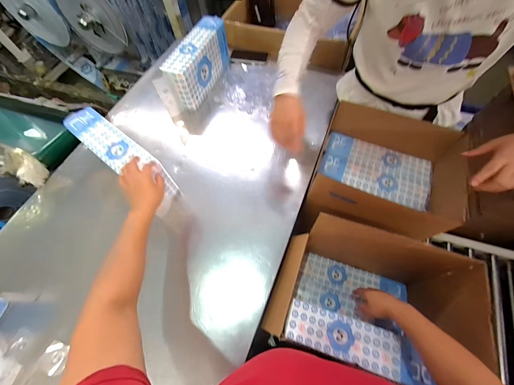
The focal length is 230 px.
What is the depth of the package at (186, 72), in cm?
86.2
